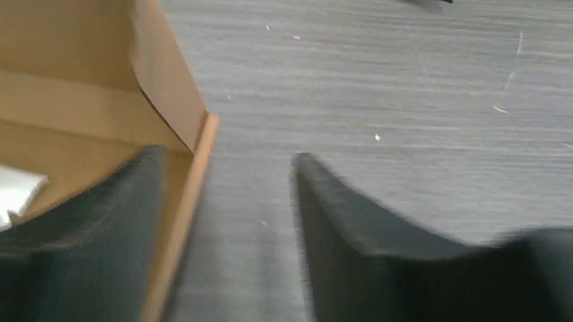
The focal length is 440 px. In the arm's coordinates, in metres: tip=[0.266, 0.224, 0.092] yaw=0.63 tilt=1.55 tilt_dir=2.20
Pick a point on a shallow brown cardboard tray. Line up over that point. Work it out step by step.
Shallow brown cardboard tray: at (26, 52)
Spot straight below the gripper: (215, 249)
Offset right in the image ≈ -0.092 m
Offset up in the image ≈ 0.066 m
Image right, in the arm's axes = (cos(yaw), sin(yaw)) = (cos(0.63), sin(0.63)) = (0.808, 0.589)
Image up, in the arm's axes = (-sin(yaw), cos(yaw)) = (-0.589, 0.808)
Move = offset right × image right + offset up × image up = -0.092 × (0.808, 0.589) + 0.066 × (-0.589, 0.808) = (-0.113, -0.001) m
Goal = tip + move = (0.266, 0.224) + (-0.113, -0.001) = (0.153, 0.223) m
Distance to move = √((-0.113)² + (-0.001)²) = 0.113 m
Already lined up (within 0.02 m)? 0.113 ≥ 0.02, so no
